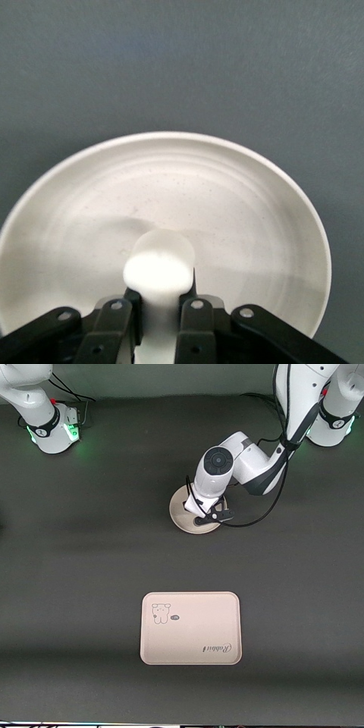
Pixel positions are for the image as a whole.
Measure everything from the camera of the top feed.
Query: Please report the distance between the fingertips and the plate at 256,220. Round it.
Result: It measures 7 centimeters.
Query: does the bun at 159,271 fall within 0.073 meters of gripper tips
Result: yes
